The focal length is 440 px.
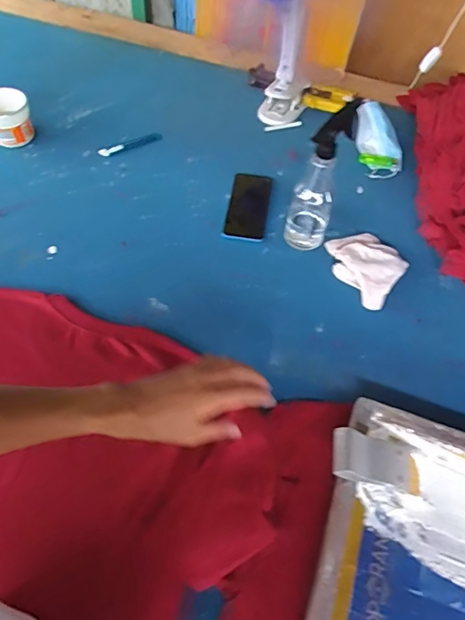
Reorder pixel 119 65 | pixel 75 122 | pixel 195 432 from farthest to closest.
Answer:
pixel 119 65 → pixel 75 122 → pixel 195 432

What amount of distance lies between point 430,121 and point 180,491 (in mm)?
836

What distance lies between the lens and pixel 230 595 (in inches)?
19.26

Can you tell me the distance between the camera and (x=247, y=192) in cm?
127.6

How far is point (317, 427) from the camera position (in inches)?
23.21

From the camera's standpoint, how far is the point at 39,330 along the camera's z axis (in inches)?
26.22

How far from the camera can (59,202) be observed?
817mm

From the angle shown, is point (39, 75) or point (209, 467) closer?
point (209, 467)

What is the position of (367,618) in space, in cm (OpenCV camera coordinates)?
(15.1, 34.4, 49.2)

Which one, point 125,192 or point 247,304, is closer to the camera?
point 247,304

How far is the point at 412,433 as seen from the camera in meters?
0.589

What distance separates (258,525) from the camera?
1.692 ft

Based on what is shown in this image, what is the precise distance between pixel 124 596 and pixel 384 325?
0.513m

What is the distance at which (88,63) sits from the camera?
42.27 inches

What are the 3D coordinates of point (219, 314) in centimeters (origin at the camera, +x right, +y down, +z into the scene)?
(-2.1, 0.7, 70.1)

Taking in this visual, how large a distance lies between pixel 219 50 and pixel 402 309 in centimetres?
85.8

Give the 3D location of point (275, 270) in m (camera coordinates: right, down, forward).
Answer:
(0.075, -0.067, 0.757)

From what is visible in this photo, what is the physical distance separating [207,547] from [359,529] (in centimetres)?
18.3

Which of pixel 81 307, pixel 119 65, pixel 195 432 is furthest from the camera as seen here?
pixel 119 65

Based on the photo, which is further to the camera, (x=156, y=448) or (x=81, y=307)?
(x=81, y=307)

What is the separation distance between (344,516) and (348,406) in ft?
0.520

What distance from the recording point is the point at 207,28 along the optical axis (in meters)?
1.173

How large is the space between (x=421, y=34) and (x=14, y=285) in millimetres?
1109
